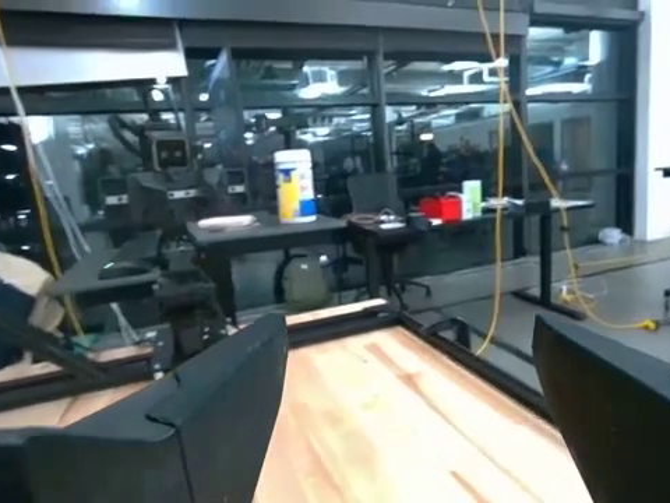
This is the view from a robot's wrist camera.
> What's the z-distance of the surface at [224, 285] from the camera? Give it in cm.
around 124.1 cm
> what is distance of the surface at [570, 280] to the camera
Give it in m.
around 3.526 m
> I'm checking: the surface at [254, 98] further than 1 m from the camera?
yes
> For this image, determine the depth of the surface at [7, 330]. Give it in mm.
around 663 mm
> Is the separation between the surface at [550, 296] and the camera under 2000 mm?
no
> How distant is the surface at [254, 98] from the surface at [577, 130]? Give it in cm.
around 312.6 cm
